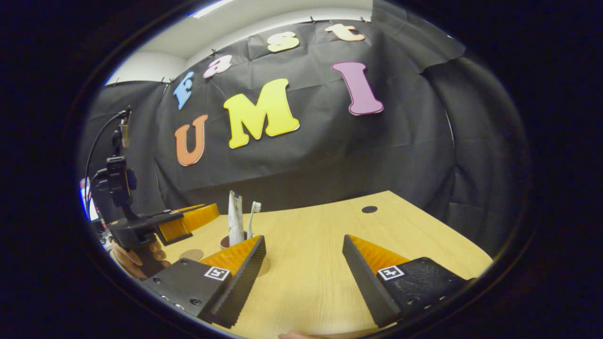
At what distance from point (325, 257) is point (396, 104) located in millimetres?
656

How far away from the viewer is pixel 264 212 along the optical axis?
0.649 m

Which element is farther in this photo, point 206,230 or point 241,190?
point 241,190

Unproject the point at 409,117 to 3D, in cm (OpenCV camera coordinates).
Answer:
(43.9, -26.0, 46.5)

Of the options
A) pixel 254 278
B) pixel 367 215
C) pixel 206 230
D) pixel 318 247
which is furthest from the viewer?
pixel 206 230

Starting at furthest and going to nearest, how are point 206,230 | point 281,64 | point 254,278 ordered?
point 281,64 → point 206,230 → point 254,278

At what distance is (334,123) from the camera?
0.541 meters

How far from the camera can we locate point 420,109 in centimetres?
44.2

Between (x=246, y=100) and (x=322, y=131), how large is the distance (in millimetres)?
425

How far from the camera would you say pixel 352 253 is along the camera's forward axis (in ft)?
0.357

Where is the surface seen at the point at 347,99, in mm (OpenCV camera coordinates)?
(175, -330, 509)

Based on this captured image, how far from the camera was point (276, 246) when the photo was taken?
1.134 feet

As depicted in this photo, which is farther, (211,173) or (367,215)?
(211,173)

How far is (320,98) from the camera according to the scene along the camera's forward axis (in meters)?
0.543

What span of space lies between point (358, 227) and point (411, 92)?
0.658m

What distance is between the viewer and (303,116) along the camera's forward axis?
1.878 ft

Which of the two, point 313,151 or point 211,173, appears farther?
point 211,173

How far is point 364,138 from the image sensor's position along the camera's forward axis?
53.1cm

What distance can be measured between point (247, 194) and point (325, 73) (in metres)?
0.719

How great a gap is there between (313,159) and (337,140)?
0.125 m

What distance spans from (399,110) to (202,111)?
1.022 meters

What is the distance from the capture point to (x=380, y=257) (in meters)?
0.089

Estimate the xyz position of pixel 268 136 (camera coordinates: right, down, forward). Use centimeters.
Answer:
(-14.9, -17.9, 61.8)
